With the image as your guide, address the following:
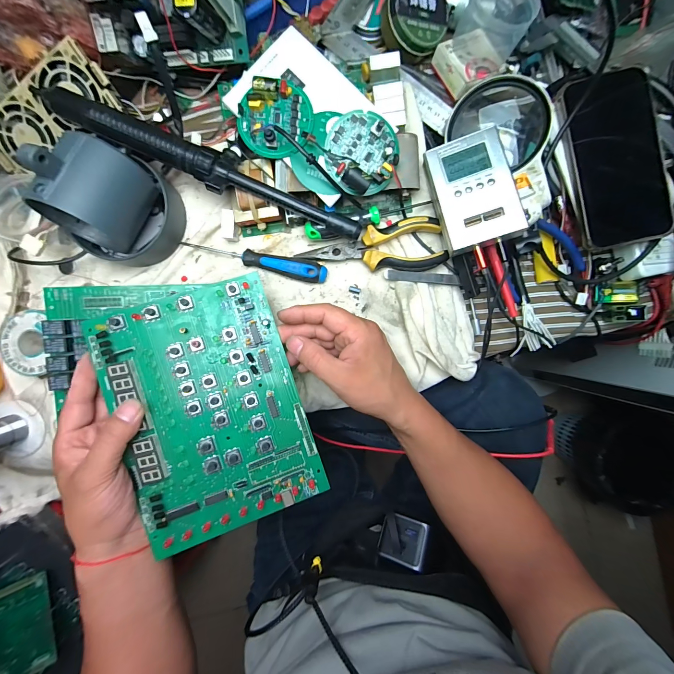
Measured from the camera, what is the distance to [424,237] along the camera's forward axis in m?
0.34

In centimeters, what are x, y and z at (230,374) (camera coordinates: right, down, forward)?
(-10.0, 3.5, 29.1)

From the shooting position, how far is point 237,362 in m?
0.29

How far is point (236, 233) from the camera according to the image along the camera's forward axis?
1.154ft

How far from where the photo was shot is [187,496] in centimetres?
27.6

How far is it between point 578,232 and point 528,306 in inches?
3.42

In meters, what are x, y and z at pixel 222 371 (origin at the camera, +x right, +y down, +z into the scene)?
(-0.106, 0.032, 0.289)

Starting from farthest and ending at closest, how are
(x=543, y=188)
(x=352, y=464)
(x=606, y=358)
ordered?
(x=606, y=358), (x=352, y=464), (x=543, y=188)

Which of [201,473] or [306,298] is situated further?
[306,298]

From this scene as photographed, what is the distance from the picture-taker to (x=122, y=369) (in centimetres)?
27.2

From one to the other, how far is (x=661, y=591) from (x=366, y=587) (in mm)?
1303

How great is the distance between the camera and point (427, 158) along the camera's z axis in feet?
1.00

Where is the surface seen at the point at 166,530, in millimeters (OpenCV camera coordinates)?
(-148, 168, 271)

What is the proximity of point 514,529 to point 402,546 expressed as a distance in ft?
0.37

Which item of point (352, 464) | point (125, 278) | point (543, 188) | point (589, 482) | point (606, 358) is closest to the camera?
point (543, 188)

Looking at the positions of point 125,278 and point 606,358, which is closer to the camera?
point 125,278

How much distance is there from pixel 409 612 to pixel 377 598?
1.25 inches

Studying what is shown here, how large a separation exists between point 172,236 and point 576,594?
51.7 centimetres

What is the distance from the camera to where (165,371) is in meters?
0.28

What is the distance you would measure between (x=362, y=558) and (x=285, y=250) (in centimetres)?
37.1

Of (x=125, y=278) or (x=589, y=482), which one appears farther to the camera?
(x=589, y=482)

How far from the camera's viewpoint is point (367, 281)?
0.34 metres

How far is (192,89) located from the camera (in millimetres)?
356
